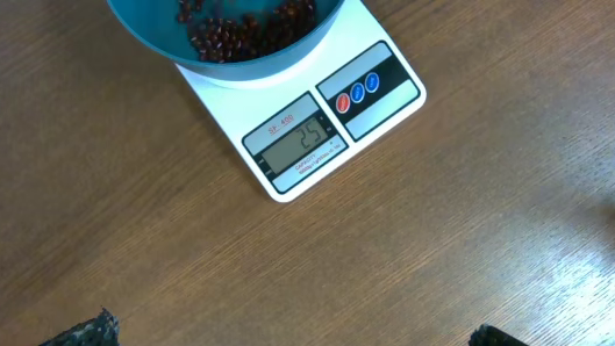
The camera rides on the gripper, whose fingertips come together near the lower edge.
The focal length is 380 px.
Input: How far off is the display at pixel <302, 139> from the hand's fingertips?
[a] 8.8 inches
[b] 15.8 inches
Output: [a]
